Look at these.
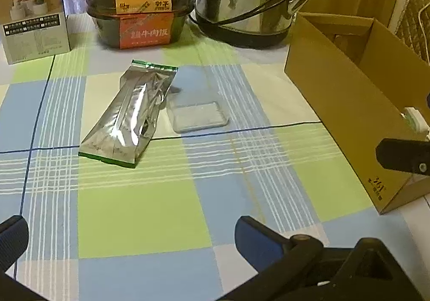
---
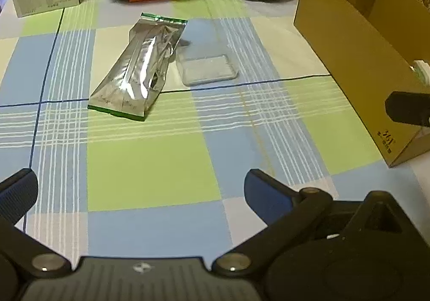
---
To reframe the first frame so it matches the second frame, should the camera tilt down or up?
down
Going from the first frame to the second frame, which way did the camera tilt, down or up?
down
